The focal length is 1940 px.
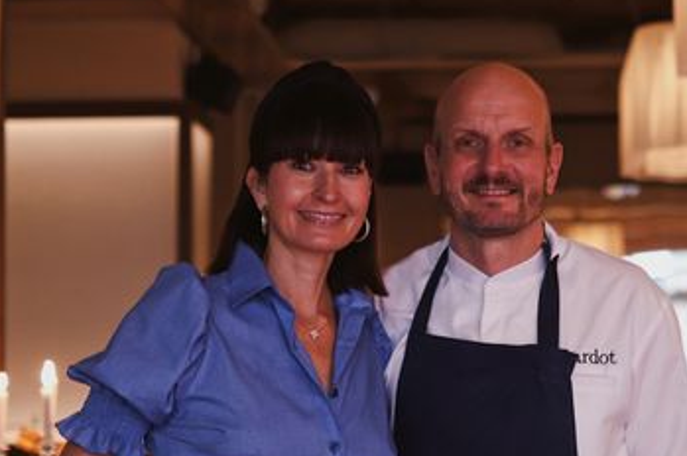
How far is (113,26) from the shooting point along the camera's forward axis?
30.8 ft

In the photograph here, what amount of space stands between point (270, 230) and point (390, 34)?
8.12 meters

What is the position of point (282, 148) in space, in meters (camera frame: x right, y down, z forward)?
(-0.08, -0.10, 2.47)

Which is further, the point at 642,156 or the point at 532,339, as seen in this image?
the point at 642,156

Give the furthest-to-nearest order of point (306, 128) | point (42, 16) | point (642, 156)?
point (42, 16), point (642, 156), point (306, 128)

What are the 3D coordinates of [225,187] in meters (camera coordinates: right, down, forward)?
(-0.65, -0.22, 10.74)

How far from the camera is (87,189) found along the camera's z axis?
30.5 feet

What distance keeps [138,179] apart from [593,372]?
21.8 ft

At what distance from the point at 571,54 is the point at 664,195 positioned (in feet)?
15.2

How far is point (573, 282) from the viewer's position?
2.88m

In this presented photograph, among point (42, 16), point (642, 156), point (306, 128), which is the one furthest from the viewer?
point (42, 16)

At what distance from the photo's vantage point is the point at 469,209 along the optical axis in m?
2.86

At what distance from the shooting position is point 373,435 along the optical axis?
2444 millimetres

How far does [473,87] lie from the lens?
288cm

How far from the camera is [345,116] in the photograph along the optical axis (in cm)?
246

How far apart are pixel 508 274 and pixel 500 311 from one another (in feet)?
0.21

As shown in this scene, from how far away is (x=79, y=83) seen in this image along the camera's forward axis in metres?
9.31

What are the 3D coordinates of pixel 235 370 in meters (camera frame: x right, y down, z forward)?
(-0.13, 0.17, 2.38)

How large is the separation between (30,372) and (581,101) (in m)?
5.72

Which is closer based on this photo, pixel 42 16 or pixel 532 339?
pixel 532 339

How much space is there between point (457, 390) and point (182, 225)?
21.3 ft

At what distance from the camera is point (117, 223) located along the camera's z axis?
364 inches

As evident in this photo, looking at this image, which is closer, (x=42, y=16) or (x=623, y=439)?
(x=623, y=439)
